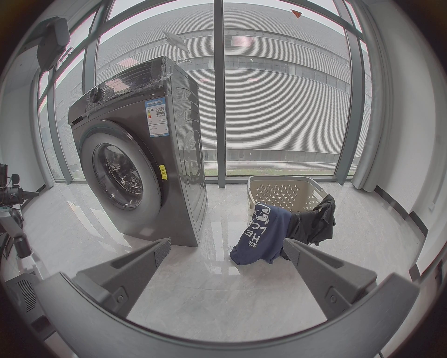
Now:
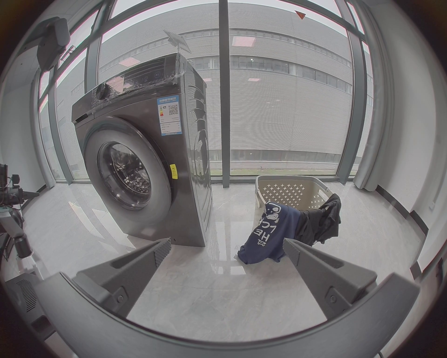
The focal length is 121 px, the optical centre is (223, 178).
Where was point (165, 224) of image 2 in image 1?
[158, 224]
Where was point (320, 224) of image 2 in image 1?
[313, 225]
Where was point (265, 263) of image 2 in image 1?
[258, 265]
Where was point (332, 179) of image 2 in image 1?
[330, 180]
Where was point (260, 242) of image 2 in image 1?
[250, 243]
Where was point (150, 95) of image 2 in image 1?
[139, 98]
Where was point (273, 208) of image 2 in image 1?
[262, 209]
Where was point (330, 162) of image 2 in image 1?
[328, 162]
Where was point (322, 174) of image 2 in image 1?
[321, 175]
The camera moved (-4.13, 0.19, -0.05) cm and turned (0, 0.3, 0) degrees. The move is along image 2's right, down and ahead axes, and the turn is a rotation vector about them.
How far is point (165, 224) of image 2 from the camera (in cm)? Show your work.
Match in image 1: (158, 224)
Lens distortion: too large to triangulate
Depth by eye ≈ 53.4 cm
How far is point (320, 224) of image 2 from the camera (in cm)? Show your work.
Match in image 1: (313, 225)
Lens distortion: too large to triangulate
Depth by eye ≈ 41.0 cm
